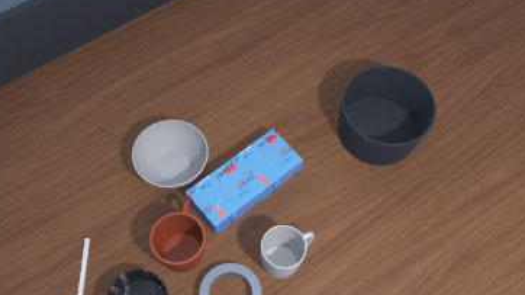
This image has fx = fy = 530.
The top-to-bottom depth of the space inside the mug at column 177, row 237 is 78 mm.
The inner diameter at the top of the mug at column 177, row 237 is 86 mm.
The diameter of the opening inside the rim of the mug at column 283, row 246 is 72 mm.
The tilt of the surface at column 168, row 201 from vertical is 90°.
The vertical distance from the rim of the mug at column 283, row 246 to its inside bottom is 90 mm.
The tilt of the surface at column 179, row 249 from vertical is 90°.
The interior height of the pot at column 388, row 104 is 91 mm.
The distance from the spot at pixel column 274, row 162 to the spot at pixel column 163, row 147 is 227 mm.
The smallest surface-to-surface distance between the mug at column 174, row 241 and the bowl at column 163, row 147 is 28 mm.
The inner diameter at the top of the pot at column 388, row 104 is 170 mm.
